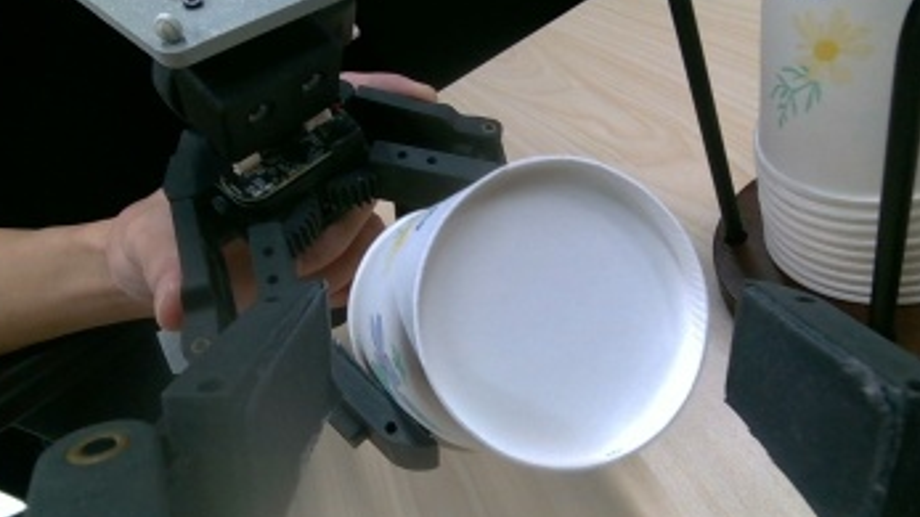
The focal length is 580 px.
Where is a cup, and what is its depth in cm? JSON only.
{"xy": [528, 306], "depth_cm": 10.1}
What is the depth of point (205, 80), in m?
0.156
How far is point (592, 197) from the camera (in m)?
0.102
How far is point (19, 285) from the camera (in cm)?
29.3
